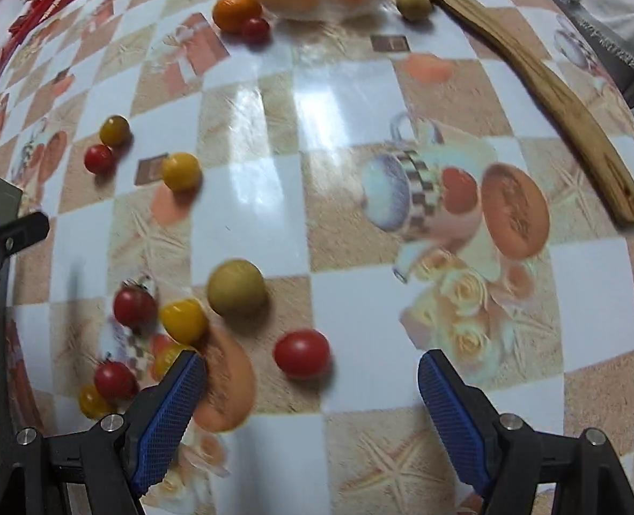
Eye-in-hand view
Tell me by how much the point at (325, 187) is farther from the camera than the point at (372, 447).
0.031 meters

I'm wondering how far the point at (325, 187) is from the point at (570, 293).
0.141 meters

From where this photo was taken, how far away is the point at (301, 356)?
0.130 meters

Find the distance between the point at (454, 209) and the camera.
0.152 meters

From the camera, how far is the point at (570, 293)?
0.133 meters

Does the point at (528, 304) appear deeper in the image than the point at (255, 101)? True or false?
False

